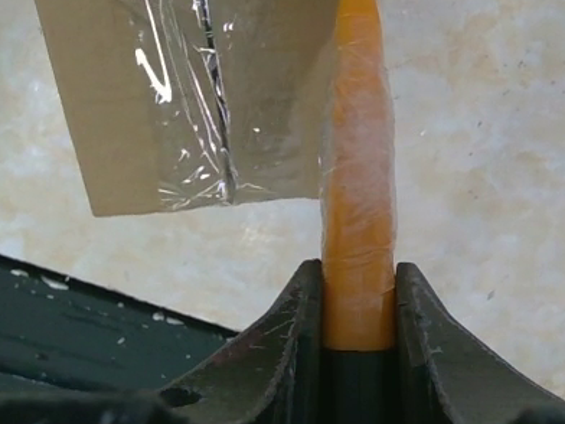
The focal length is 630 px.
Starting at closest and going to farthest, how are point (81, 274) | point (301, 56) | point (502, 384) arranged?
1. point (502, 384)
2. point (301, 56)
3. point (81, 274)

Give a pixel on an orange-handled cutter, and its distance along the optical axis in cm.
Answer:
[358, 153], 13.7 cm

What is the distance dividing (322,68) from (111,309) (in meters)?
0.228

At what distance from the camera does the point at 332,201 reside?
135 mm

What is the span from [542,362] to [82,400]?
46.1 cm

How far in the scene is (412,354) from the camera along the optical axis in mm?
89

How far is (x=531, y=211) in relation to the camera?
1.245ft

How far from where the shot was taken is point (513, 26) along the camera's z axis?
1.066ft

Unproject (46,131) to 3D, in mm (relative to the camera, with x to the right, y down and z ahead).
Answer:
(-114, -40, 327)

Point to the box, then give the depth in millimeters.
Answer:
(189, 23), 191 millimeters

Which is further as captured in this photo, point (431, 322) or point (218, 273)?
point (218, 273)

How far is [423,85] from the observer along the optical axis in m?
0.335

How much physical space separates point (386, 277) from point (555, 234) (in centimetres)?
30.6

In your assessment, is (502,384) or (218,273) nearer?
(502,384)

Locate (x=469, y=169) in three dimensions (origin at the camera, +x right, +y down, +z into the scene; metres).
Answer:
(0.112, -0.025, 0.361)

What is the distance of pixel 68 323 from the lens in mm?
375

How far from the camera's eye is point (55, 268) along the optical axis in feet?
1.183

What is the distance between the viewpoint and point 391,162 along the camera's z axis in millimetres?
138

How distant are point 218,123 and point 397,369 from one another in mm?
114
